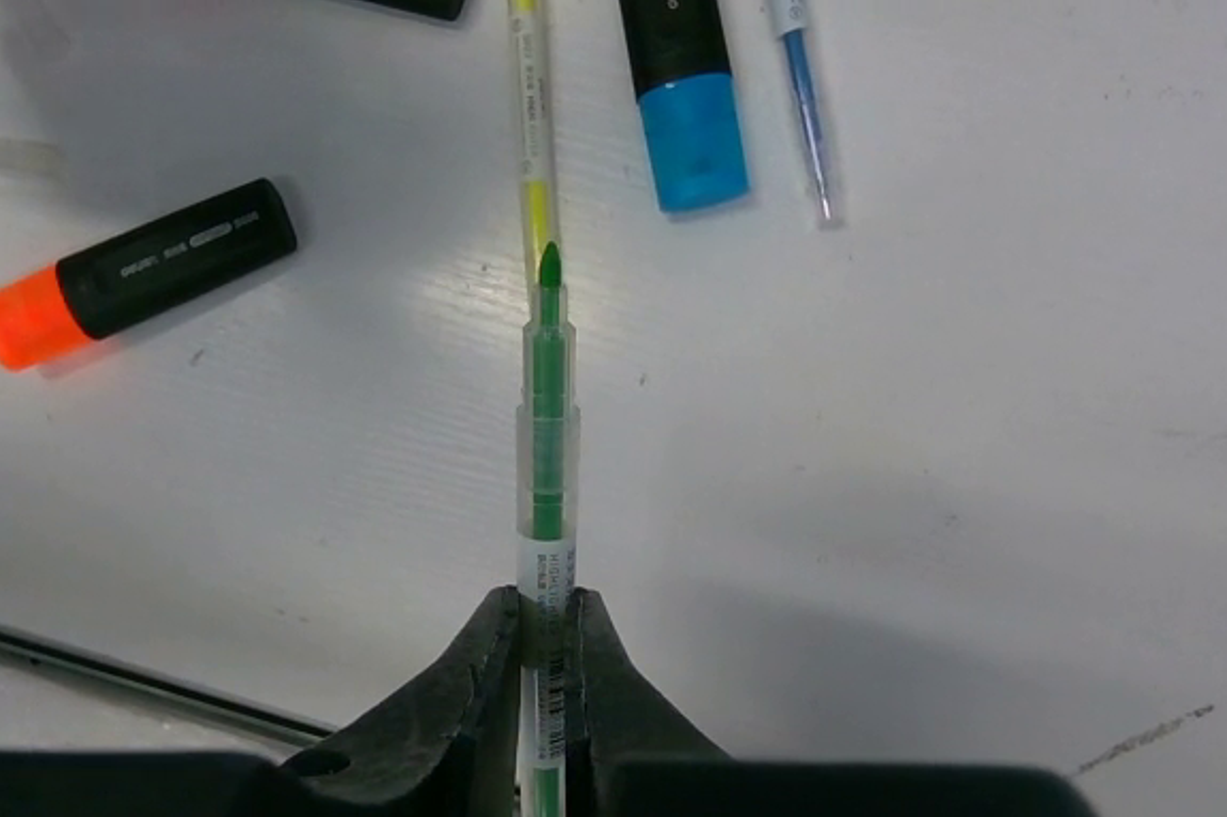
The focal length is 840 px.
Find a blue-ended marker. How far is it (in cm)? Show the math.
Pixel: (675, 39)
Endpoints: (640, 107), (732, 91)
Span in the image = √((732 - 640)² + (107 - 91)²) = 93 px
Actual span ≈ 2.6 cm
Depth = focal length · actual span / span in the image = 840 · 2.6 / 93 = 23.5 cm
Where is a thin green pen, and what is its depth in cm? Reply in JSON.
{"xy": [547, 414], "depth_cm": 13.0}
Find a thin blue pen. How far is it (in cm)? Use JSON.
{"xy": [807, 114], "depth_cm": 23.4}
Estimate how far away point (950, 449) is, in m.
0.24
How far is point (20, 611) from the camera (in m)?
0.29
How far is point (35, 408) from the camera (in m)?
0.28
